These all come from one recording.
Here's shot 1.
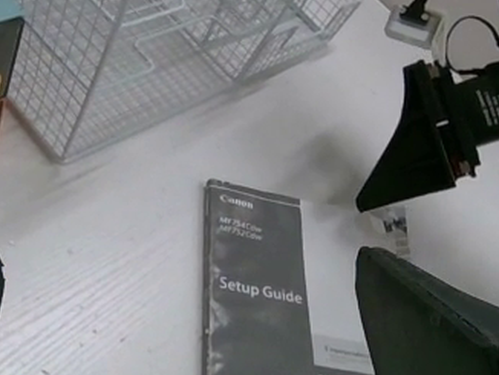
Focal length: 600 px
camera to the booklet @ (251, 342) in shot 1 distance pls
About 17.4 in.
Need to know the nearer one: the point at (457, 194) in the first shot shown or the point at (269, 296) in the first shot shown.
The point at (269, 296) in the first shot shown.
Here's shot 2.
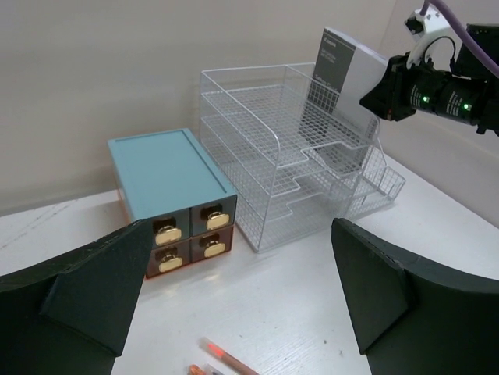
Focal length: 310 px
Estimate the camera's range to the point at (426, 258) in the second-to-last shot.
About 23.3 in.
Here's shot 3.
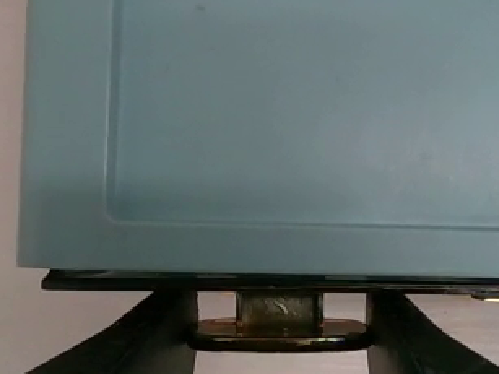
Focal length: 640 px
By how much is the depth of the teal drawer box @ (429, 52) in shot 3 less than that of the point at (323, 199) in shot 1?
18.5 in.
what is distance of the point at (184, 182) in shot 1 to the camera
About 19.9 in.
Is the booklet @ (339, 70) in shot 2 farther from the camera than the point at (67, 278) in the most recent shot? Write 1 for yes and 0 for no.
1
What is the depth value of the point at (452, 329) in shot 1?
About 3.7 in.
